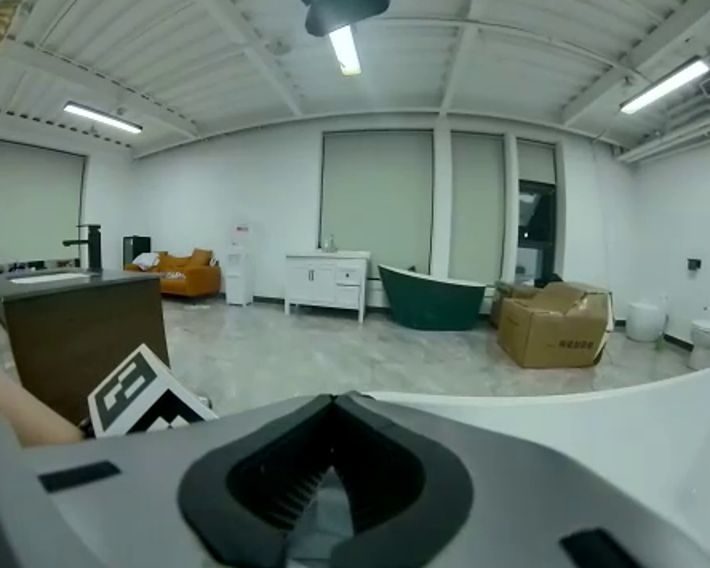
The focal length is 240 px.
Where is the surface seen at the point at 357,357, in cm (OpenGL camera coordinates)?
(2.2, -57.9, -186.0)

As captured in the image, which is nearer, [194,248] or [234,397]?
[234,397]

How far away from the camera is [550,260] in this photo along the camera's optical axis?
2985 millimetres

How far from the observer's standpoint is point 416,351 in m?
2.012

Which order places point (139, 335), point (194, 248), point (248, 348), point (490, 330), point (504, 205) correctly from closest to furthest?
1. point (139, 335)
2. point (248, 348)
3. point (490, 330)
4. point (504, 205)
5. point (194, 248)

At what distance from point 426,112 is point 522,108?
127.4cm

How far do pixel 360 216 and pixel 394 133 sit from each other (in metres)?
1.264

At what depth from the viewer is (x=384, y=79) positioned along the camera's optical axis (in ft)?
7.516

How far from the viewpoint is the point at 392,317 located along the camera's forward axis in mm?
3036

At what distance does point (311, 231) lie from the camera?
325.1 centimetres

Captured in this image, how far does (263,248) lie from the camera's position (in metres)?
3.371

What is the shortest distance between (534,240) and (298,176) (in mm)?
3474

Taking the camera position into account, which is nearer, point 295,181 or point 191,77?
point 191,77

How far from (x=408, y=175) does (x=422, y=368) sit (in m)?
2.495

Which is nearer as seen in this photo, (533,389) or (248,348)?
(533,389)

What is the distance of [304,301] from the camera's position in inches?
111.99

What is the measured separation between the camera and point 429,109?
2.583m

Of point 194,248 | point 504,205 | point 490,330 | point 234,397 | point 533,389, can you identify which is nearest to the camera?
point 234,397

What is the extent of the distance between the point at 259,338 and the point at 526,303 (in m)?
2.427

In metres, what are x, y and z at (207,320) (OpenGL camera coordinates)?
(-1.652, -0.421, -2.415)

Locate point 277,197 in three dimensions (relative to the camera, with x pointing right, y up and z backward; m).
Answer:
(-1.106, 1.247, -3.248)

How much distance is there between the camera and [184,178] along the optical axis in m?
3.401

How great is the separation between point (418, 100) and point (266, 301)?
11.392 feet
